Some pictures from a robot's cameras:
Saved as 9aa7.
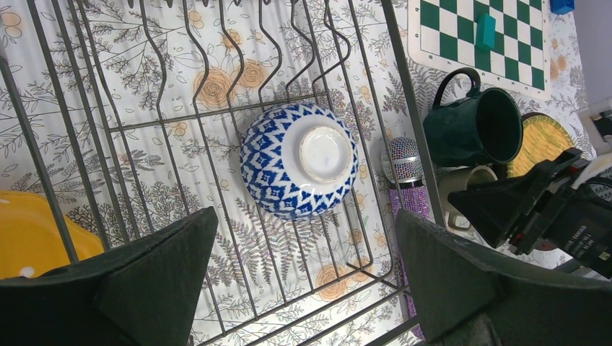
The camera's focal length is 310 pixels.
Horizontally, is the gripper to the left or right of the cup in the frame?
left
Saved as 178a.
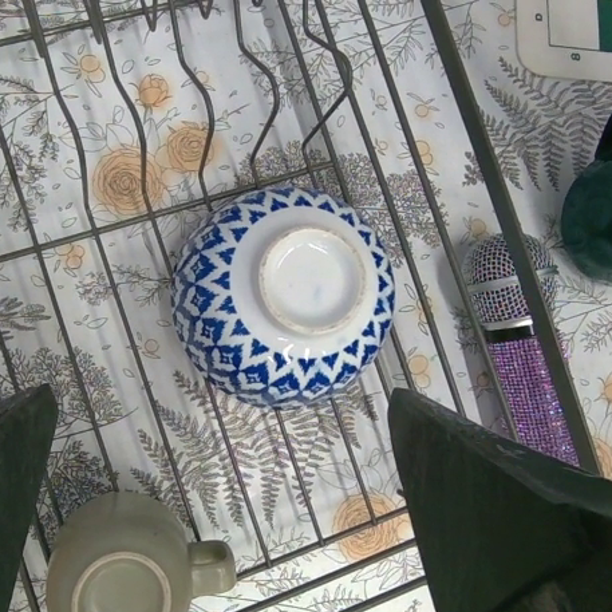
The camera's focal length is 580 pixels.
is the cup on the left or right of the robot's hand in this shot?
left
